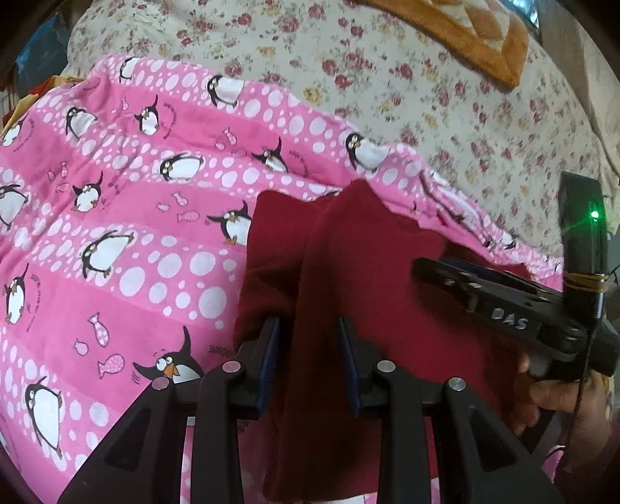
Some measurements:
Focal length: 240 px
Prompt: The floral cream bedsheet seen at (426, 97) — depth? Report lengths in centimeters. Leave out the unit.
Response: 26.1

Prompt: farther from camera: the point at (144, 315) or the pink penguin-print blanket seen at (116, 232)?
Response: pink penguin-print blanket seen at (116, 232)

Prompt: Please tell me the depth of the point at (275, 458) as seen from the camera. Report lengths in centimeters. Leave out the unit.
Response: 9.6

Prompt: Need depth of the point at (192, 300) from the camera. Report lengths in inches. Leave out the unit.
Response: 5.6

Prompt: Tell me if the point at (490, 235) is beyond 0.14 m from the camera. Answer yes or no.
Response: yes

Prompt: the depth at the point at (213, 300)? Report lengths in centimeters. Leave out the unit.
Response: 14.8

